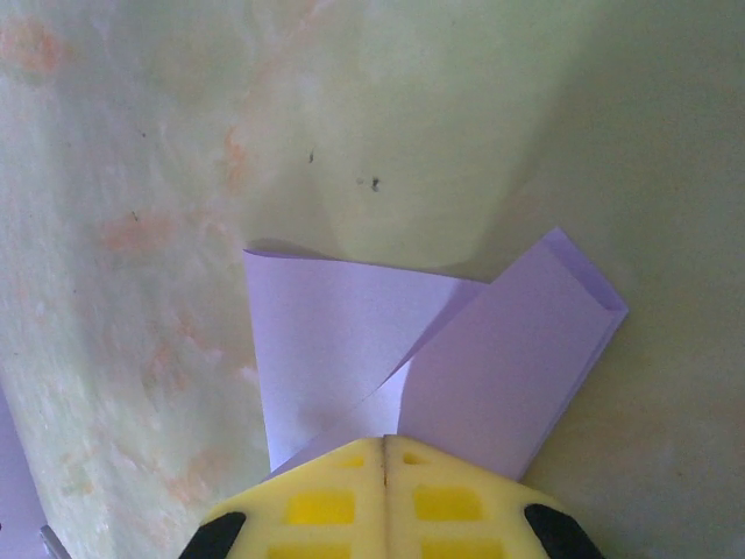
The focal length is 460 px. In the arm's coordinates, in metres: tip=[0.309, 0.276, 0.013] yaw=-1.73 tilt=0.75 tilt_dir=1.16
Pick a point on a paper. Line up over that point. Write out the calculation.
Paper: pixel (469, 367)
Spot straight below the gripper: (392, 452)
Offset right in the picture: about 0.018 m
Offset up in the picture: about 0.025 m
Picture right, in the arm's axes = (cos(yaw), sin(yaw)) = (cos(-1.73), sin(-1.73)) = (-0.159, -0.987)
Picture up, in the arm's axes = (-sin(yaw), cos(yaw)) = (0.987, -0.159)
Move = offset right * picture right + offset up * picture up = 0.018 * (-0.159, -0.987) + 0.025 * (0.987, -0.159) = (0.022, -0.022) m
New position = tip + move = (0.309, 0.276) + (0.022, -0.022) = (0.331, 0.254) m
Length of the move = sqrt(0.022^2 + (-0.022)^2) = 0.031 m
Already lined up (within 0.02 m)? 0.031 >= 0.02, so no
